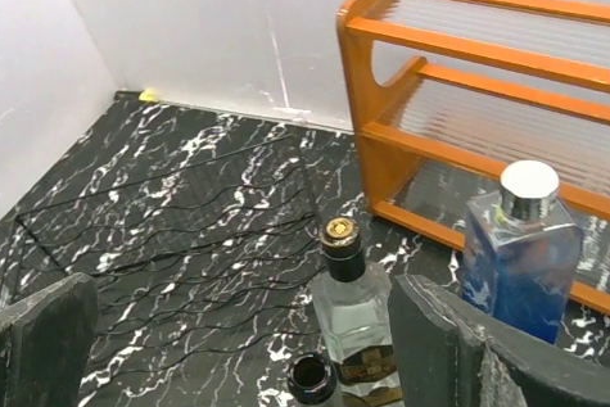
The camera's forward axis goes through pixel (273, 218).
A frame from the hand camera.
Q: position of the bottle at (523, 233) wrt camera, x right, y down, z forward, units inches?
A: (6.4, 0.4, 14.1)
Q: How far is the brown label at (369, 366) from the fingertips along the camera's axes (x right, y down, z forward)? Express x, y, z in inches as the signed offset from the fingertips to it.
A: (3.6, 4.3, 12.9)
